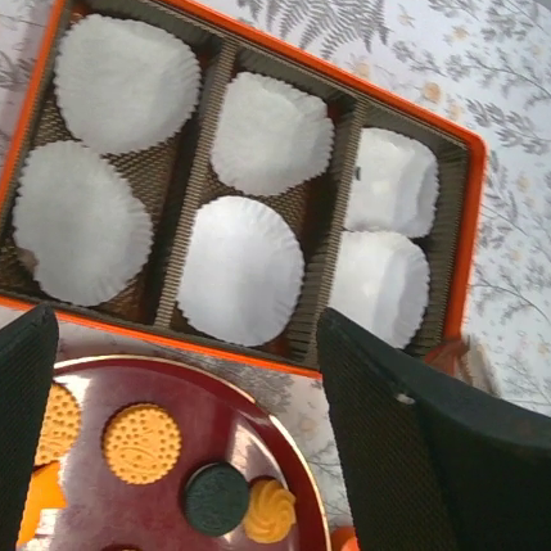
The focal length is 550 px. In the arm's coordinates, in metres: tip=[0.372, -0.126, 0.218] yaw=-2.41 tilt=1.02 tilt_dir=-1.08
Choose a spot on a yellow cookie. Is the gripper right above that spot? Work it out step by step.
Yellow cookie: at (271, 511)
Going straight down, the gripper lands at: (82, 311)
Error right in the image ~ 0.137 m
Error up in the image ~ -0.134 m
Image right, in the arm's axes = (cos(yaw), sin(yaw)) = (cos(-2.41), sin(-2.41)) = (-0.744, -0.668)
Image up, in the arm's axes = (-sin(yaw), cos(yaw)) = (0.668, -0.744)
Move = error right * image right + error up * image up = 0.137 * (-0.744, -0.668) + (-0.134) * (0.668, -0.744) = (-0.191, 0.008) m
New position = tip + move = (0.372, -0.126) + (-0.191, 0.008) = (0.181, -0.118) m
Distance to move = sqrt((-0.191)**2 + 0.008**2) = 0.191 m
Lined up (within 0.02 m)? 0.191 >= 0.02, so no
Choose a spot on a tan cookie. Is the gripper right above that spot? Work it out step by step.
Tan cookie: at (143, 438)
Going straight down, the gripper lands at: (82, 311)
Error right in the image ~ 0.047 m
Error up in the image ~ -0.078 m
Image right, in the arm's axes = (cos(yaw), sin(yaw)) = (cos(-2.41), sin(-2.41)) = (-0.744, -0.668)
Image up, in the arm's axes = (-sin(yaw), cos(yaw)) = (0.668, -0.744)
Move = error right * image right + error up * image up = 0.047 * (-0.744, -0.668) + (-0.078) * (0.668, -0.744) = (-0.087, 0.027) m
New position = tip + move = (0.372, -0.126) + (-0.087, 0.027) = (0.285, -0.099) m
Distance to move = sqrt((-0.087)**2 + 0.027**2) = 0.091 m
Lined up (within 0.02 m)? 0.091 >= 0.02, so no
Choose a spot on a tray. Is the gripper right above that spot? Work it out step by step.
Tray: at (120, 515)
Going straight down, the gripper lands at: (82, 311)
Error right in the image ~ 0.037 m
Error up in the image ~ -0.127 m
Image right, in the arm's axes = (cos(yaw), sin(yaw)) = (cos(-2.41), sin(-2.41)) = (-0.744, -0.668)
Image up, in the arm's axes = (-sin(yaw), cos(yaw)) = (0.668, -0.744)
Move = error right * image right + error up * image up = 0.037 * (-0.744, -0.668) + (-0.127) * (0.668, -0.744) = (-0.112, 0.070) m
New position = tip + move = (0.372, -0.126) + (-0.112, 0.070) = (0.260, -0.056) m
Distance to move = sqrt((-0.112)**2 + 0.070**2) = 0.132 m
Lined up (within 0.02 m)? 0.132 >= 0.02, so no
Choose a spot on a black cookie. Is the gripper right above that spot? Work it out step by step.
Black cookie: at (215, 493)
Going straight down, the gripper lands at: (82, 311)
Error right in the image ~ 0.096 m
Error up in the image ~ -0.117 m
Image right, in the arm's axes = (cos(yaw), sin(yaw)) = (cos(-2.41), sin(-2.41)) = (-0.744, -0.668)
Image up, in the arm's axes = (-sin(yaw), cos(yaw)) = (0.668, -0.744)
Move = error right * image right + error up * image up = 0.096 * (-0.744, -0.668) + (-0.117) * (0.668, -0.744) = (-0.150, 0.023) m
New position = tip + move = (0.372, -0.126) + (-0.150, 0.023) = (0.222, -0.103) m
Distance to move = sqrt((-0.150)**2 + 0.023**2) = 0.152 m
Lined up (within 0.02 m)? 0.152 >= 0.02, so no
